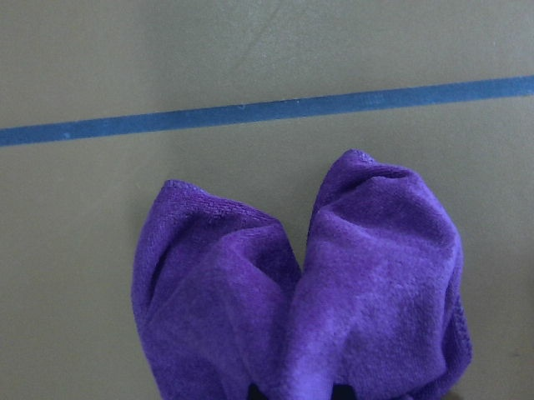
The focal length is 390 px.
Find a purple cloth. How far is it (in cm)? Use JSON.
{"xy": [230, 318], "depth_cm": 13.8}
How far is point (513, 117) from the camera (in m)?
0.203
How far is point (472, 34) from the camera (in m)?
0.205
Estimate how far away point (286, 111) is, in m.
0.208
